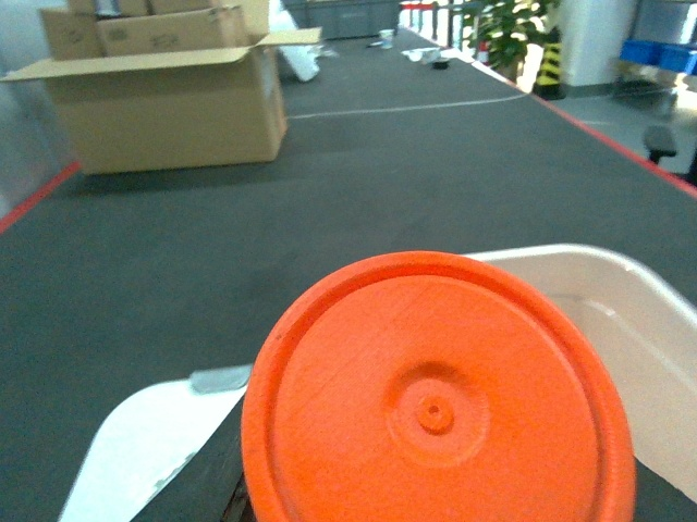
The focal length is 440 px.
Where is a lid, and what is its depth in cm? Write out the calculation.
Position in the image: (422, 390)
Opposite edges: (248, 387), (613, 387)
Size in pixels = 613 − 248 = 365 px
Actual size ≈ 5.3 cm
Distance from the camera = focal length × actual size / size in pixels = 440 × 5.3 / 365 = 6.4 cm
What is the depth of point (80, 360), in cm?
53.6
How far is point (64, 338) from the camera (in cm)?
57.0
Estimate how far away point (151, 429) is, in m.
0.424
